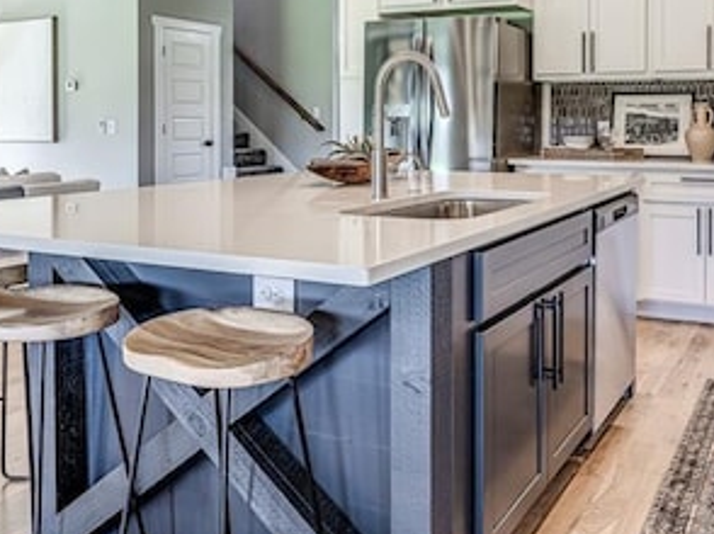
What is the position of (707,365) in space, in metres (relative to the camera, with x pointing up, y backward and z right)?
(-0.46, -3.38, 1.62)

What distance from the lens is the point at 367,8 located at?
4.95 metres

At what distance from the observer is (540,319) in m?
1.98

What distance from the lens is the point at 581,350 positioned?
7.79 feet

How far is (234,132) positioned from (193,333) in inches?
285

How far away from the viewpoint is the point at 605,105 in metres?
4.61

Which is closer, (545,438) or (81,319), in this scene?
(81,319)

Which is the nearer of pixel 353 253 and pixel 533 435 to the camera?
pixel 353 253

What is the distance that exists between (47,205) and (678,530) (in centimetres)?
192

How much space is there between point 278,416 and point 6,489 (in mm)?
1259

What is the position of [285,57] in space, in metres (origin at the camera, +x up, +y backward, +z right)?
(2.49, -8.95, -0.82)

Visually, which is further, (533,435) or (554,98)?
(554,98)

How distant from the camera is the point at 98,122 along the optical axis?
736 centimetres

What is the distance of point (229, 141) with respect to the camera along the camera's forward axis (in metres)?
7.95

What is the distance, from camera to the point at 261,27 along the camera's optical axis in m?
9.05

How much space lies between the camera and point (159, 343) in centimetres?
152

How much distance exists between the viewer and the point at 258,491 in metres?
1.80

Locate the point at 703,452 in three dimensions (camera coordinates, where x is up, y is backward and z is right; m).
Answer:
(-0.63, -2.53, 1.18)

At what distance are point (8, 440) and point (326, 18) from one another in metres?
6.53

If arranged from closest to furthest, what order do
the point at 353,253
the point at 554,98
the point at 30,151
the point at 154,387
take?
the point at 353,253
the point at 154,387
the point at 554,98
the point at 30,151

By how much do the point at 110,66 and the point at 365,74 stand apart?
3204mm

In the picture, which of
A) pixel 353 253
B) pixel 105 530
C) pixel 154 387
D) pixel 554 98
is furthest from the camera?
pixel 554 98

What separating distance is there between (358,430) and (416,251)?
0.54 meters
